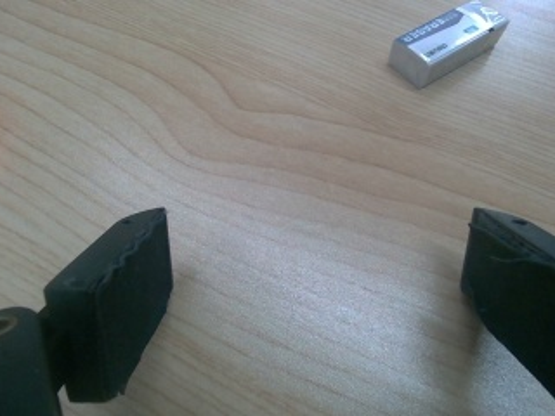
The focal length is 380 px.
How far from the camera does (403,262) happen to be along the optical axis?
0.105 metres

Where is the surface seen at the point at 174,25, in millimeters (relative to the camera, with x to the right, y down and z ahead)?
(-43, -76, 157)

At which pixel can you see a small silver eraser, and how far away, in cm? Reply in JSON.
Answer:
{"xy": [448, 32], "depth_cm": 13.4}

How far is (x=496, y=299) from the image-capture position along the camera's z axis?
0.254ft

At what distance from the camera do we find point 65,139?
0.128 meters

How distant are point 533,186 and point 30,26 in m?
0.200

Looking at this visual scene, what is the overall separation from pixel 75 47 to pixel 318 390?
154mm

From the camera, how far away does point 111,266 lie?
0.063m

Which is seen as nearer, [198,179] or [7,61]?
[198,179]

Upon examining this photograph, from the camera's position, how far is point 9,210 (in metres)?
0.115

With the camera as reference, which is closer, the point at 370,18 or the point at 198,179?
the point at 198,179

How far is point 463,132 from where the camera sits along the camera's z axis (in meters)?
0.127

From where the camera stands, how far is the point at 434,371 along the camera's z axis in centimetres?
9.1

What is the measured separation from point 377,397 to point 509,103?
11.1 centimetres

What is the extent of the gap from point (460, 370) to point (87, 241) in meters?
0.105

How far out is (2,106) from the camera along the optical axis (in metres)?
0.136

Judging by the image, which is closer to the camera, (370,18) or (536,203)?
(536,203)

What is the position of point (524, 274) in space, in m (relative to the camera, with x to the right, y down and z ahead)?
(0.046, 0.012, 0.069)
